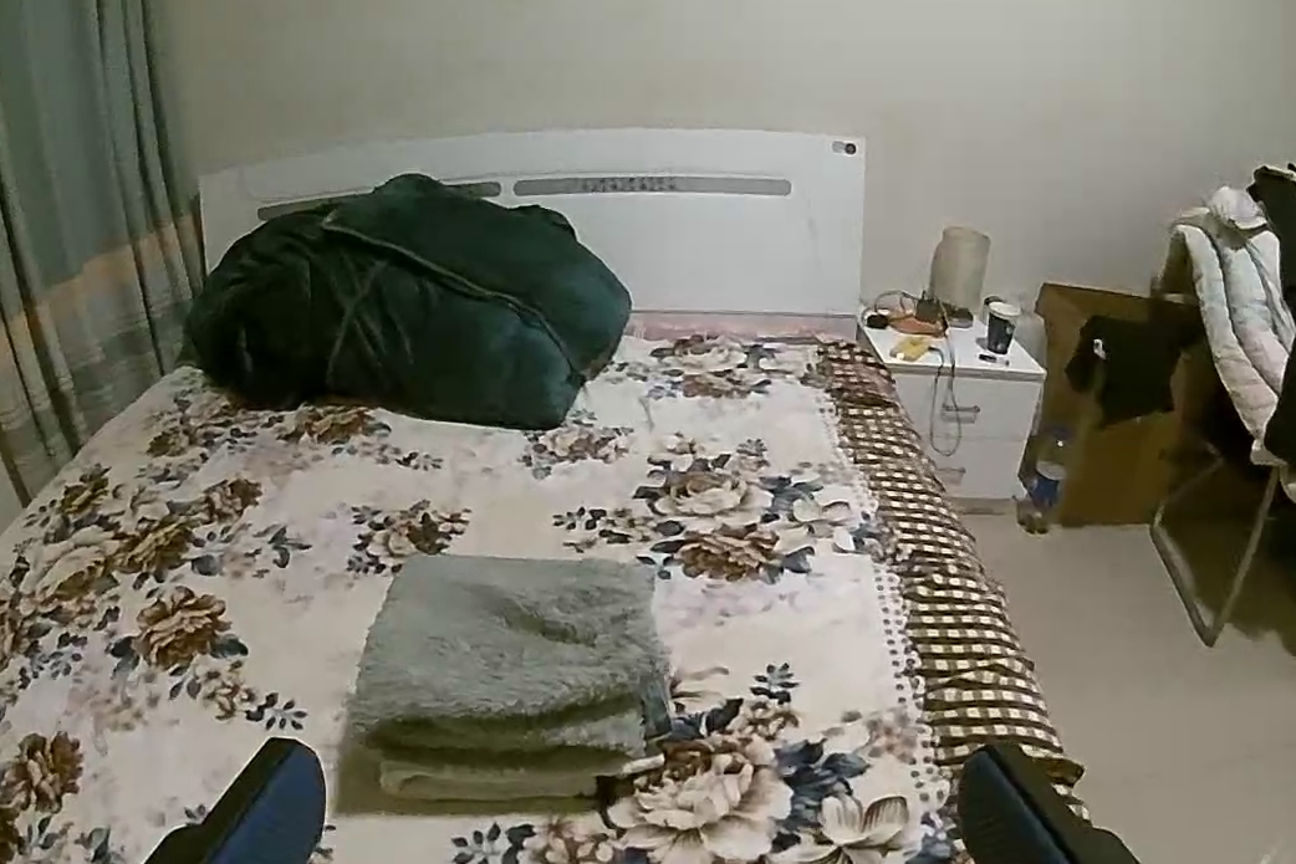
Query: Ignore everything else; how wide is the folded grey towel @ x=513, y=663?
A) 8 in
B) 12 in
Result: B
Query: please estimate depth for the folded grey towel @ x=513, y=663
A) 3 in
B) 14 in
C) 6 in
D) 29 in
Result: D
